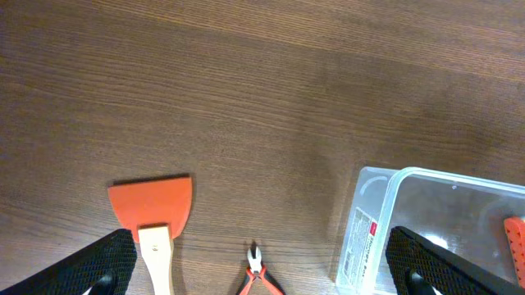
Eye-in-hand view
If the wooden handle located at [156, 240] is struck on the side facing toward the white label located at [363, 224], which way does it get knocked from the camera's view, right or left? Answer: Left.
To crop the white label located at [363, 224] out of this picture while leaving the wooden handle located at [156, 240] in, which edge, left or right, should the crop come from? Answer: Right.
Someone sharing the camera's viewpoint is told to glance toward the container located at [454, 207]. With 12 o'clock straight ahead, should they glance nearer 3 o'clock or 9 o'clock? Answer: 3 o'clock.
